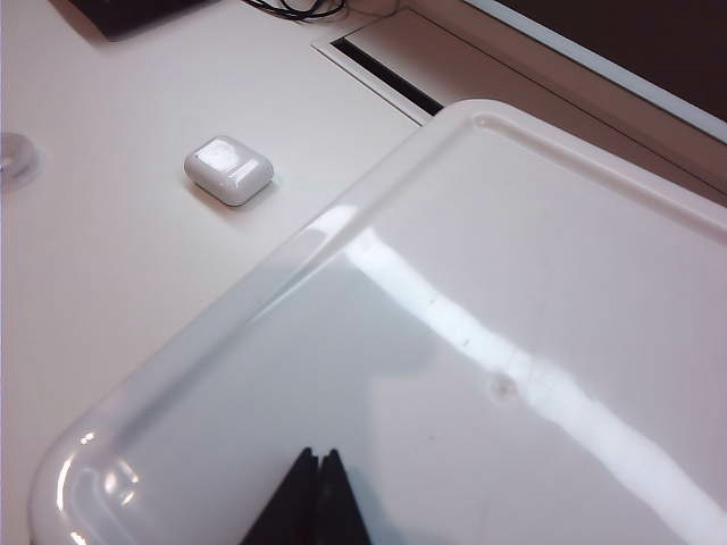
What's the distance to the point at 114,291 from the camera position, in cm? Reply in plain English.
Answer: Relative to the camera, the point at 114,291 sits at a depth of 31.9cm.
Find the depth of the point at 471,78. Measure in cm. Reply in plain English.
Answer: Seen from the camera, the point at 471,78 lies at a depth of 43.0cm.
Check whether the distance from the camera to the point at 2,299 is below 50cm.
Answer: Yes
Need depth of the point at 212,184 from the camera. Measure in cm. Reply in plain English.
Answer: The estimated depth of the point at 212,184 from the camera is 34.9cm.
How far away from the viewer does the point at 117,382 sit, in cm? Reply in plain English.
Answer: In camera coordinates, the point at 117,382 has a depth of 28.6cm.
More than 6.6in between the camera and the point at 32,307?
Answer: Yes
